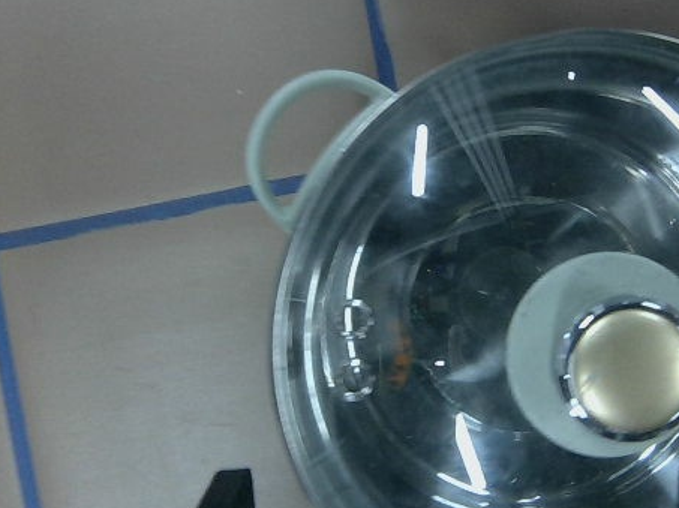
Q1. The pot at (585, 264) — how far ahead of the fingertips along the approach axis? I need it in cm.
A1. 8.5

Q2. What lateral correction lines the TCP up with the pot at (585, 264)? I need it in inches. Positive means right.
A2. 1.9

